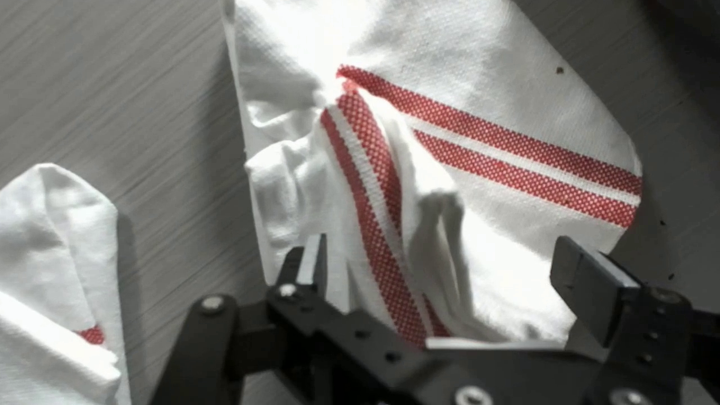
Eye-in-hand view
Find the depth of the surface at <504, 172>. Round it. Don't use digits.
eighteen centimetres
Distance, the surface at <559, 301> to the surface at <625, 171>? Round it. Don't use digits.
six centimetres
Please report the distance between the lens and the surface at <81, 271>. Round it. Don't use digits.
twenty centimetres
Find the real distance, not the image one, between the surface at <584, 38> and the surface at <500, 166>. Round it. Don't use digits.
eight centimetres
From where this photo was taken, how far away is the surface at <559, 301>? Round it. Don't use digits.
seventeen centimetres
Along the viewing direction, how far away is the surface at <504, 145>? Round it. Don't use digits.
eighteen centimetres
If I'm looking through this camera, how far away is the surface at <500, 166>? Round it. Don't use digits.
eighteen centimetres
